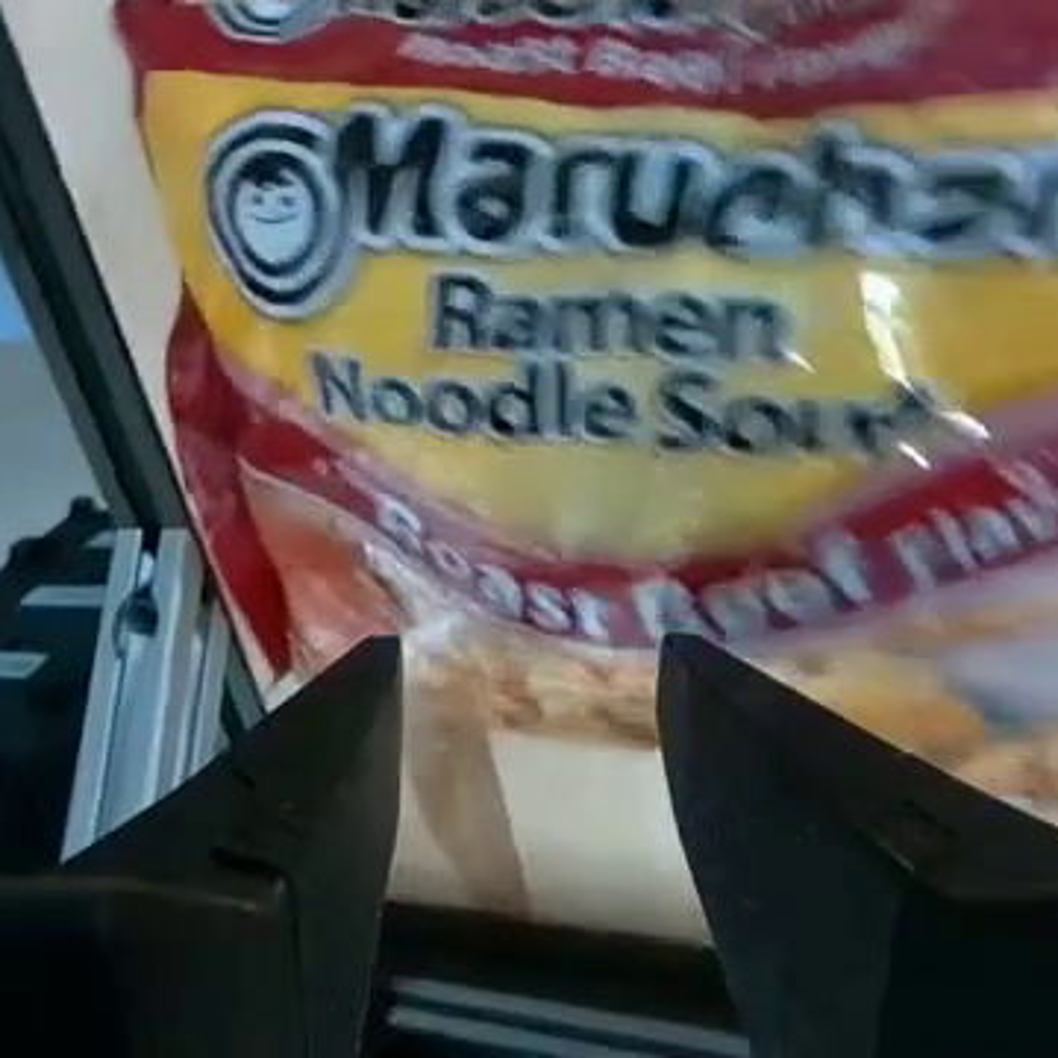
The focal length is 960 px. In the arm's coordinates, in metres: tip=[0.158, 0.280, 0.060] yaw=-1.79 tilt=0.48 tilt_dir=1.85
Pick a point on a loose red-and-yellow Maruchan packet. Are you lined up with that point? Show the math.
Loose red-and-yellow Maruchan packet: at (671, 383)
Spot straight below the gripper: (639, 539)
Error right in the image ≈ 0.002 m
Error up in the image ≈ 0.024 m
Image right, in the arm's axes = (cos(yaw), sin(yaw)) = (cos(-1.79), sin(-1.79)) = (-0.217, -0.976)
Image up, in the arm's axes = (-sin(yaw), cos(yaw)) = (0.976, -0.217)
Move = error right · image right + error up · image up = 0.002 · (-0.217, -0.976) + 0.024 · (0.976, -0.217) = (0.023, -0.007) m
Target = tip + move = (0.158, 0.280) + (0.023, -0.007) = (0.181, 0.273) m
Distance to move = √(0.023² + (-0.007)²) = 0.024 m
Lined up (within 0.02 m)? 0.024 ≥ 0.02, so no
